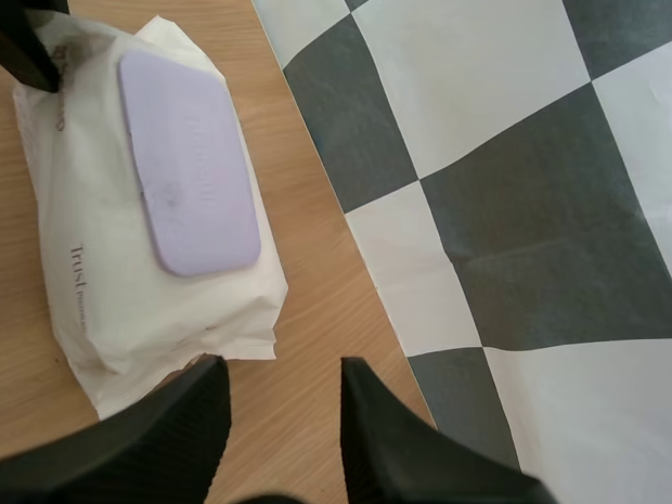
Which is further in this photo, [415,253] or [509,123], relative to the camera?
[415,253]

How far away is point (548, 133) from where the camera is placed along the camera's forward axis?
0.854 feet

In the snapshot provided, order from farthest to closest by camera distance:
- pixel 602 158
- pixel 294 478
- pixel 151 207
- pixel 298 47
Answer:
pixel 298 47 → pixel 294 478 → pixel 602 158 → pixel 151 207

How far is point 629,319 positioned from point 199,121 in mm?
281

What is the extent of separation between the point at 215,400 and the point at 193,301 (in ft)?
0.366

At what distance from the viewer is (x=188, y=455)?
0.089 m

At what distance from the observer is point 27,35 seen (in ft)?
0.602

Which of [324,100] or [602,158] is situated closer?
[602,158]

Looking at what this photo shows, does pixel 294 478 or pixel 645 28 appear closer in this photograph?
pixel 645 28

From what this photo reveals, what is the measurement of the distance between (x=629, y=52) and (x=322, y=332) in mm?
276

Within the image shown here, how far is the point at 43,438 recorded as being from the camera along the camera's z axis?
0.211 m

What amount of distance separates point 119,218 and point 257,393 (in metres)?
0.165

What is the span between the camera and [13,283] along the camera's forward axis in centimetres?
21.9

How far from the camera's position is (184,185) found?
0.705 feet

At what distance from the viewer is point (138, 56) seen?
0.673 feet

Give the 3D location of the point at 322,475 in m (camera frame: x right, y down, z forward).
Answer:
(-0.010, 0.172, 0.319)

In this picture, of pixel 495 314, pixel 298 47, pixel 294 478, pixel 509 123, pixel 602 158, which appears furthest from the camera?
pixel 298 47

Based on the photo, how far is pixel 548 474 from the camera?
1.123 feet

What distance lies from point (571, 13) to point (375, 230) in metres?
0.223

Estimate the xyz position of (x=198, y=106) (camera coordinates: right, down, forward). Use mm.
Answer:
(-74, -79, 227)

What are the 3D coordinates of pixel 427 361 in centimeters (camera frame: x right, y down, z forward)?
(9.0, 10.8, 41.1)

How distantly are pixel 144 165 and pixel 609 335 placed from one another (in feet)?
0.968

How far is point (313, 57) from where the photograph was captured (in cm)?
39.1
